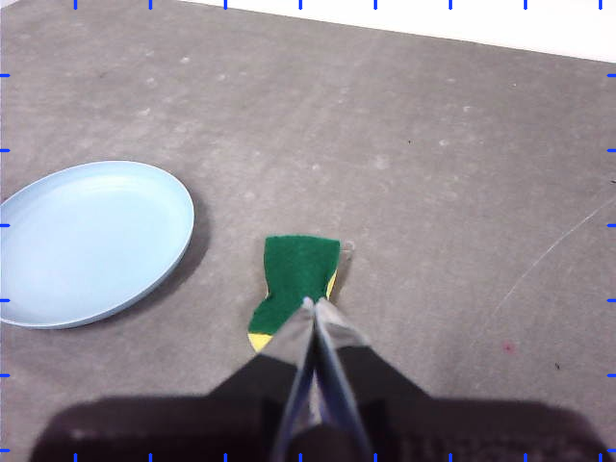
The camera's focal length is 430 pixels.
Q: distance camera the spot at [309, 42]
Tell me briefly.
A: Around 0.706 metres.
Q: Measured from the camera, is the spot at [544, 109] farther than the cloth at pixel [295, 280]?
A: yes
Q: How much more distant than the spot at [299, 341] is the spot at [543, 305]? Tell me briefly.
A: By about 0.273 metres.
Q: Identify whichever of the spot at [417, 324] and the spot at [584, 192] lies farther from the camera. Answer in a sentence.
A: My answer is the spot at [584, 192].
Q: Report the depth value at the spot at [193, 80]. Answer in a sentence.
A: The depth is 0.629 metres.
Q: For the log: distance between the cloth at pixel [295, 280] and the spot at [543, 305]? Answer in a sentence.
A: It comes to 0.214 metres.
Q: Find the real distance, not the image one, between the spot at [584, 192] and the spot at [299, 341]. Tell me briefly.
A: About 0.471 metres apart.
